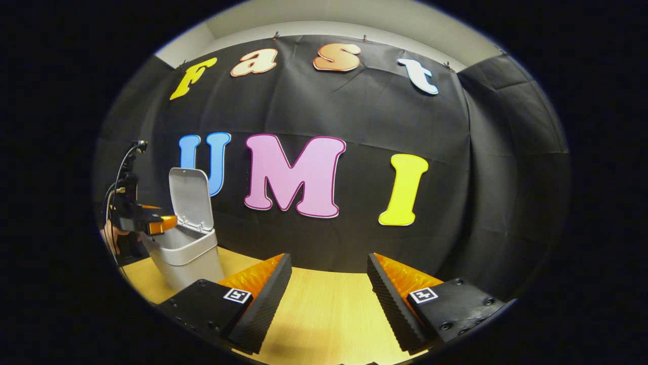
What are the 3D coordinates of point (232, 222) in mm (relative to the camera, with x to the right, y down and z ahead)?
(-400, 167, 584)

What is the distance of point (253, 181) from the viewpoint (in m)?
0.538

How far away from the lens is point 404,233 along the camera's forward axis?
564 millimetres

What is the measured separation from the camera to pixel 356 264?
605 millimetres

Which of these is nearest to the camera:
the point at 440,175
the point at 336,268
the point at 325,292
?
the point at 325,292

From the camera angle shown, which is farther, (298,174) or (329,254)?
(329,254)

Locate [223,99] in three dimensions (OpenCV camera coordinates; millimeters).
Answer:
(-452, -434, 492)

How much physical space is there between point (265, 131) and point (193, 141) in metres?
0.376

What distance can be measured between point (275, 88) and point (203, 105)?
37.1cm

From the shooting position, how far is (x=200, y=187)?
33.1 centimetres

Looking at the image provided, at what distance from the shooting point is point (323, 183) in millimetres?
531

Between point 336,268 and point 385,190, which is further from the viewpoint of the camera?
point 336,268

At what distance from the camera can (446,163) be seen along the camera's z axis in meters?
0.524

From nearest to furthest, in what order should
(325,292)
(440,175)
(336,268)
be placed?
(325,292) → (440,175) → (336,268)

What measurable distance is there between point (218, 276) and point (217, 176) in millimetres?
424

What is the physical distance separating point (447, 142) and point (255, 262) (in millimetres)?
1032

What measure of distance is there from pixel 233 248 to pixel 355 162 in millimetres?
697

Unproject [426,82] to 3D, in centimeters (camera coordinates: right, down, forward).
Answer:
(46.5, -56.0, 49.4)

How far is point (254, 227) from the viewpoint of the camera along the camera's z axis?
1.921 ft

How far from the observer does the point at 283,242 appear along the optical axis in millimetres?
595

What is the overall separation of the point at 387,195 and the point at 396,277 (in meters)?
0.478

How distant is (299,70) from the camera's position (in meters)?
0.493

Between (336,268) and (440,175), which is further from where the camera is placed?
(336,268)
